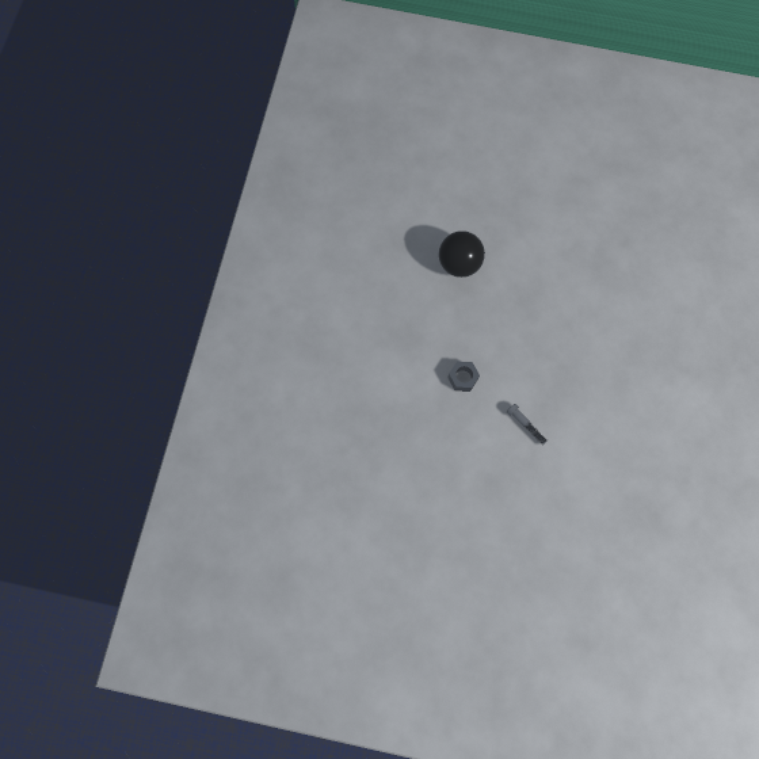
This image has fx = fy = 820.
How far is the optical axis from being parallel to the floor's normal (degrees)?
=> 18
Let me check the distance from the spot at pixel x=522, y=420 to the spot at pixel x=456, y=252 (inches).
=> 8.5
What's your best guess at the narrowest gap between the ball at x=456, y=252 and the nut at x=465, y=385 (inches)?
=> 4.2
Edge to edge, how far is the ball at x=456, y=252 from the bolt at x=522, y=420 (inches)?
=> 6.6
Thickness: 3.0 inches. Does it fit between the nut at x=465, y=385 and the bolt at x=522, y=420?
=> no
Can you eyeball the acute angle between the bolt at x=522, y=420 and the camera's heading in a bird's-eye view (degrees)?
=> 45
